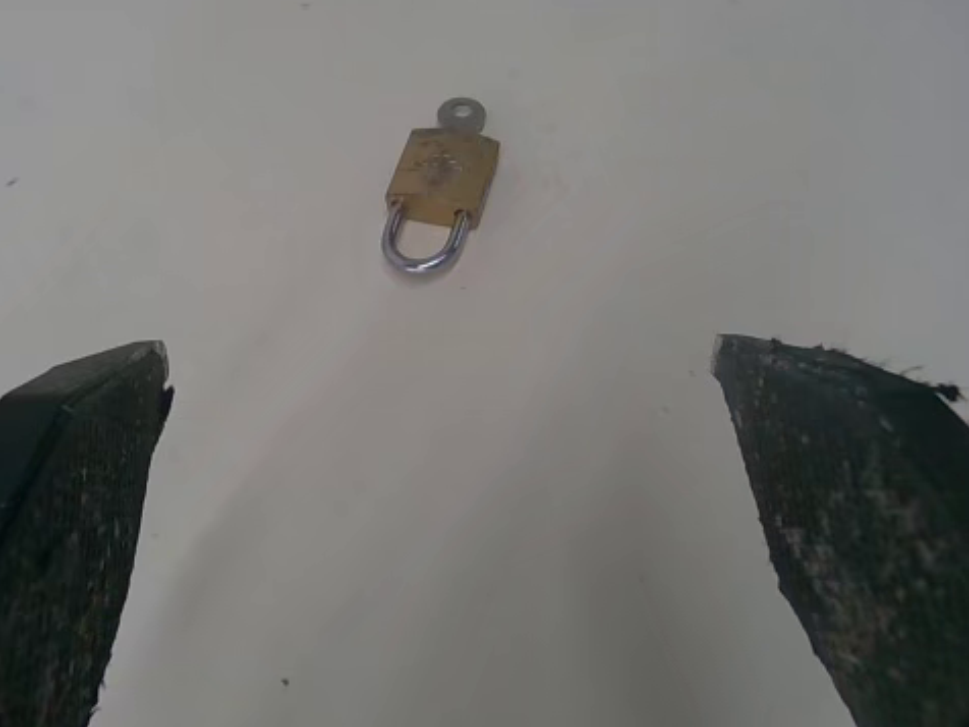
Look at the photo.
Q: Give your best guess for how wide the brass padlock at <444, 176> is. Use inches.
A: Roughly 0.9 inches.
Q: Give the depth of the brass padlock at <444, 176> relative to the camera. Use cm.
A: Roughly 19.8 centimetres.
